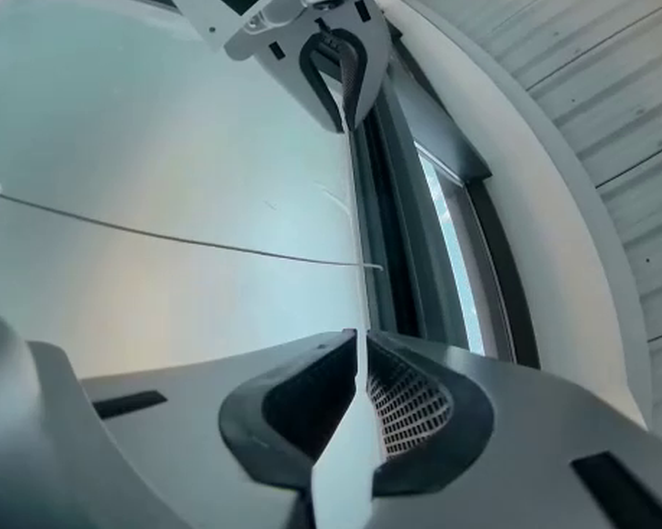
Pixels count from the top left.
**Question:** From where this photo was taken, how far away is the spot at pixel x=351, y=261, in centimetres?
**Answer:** 27.6

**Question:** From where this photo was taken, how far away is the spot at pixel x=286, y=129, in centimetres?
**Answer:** 26.8

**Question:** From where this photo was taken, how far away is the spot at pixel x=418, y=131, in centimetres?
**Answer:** 51.0

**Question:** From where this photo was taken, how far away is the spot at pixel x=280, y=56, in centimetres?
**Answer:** 9.6

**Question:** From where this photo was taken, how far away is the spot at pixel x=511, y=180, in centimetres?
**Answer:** 66.2

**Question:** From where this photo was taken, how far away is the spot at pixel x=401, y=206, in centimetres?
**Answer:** 19.9

